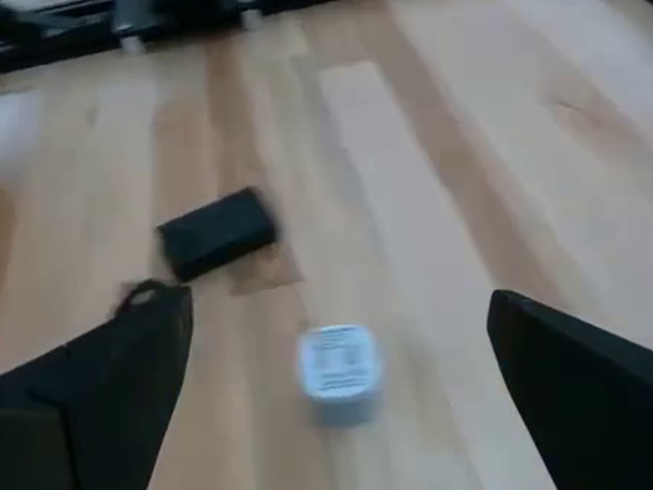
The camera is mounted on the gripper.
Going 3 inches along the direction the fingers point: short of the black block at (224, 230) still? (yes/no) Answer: yes
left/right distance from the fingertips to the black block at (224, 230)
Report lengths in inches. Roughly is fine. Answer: left by 2
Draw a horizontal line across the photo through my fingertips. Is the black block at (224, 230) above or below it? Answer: above
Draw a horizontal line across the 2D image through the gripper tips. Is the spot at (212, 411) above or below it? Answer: below
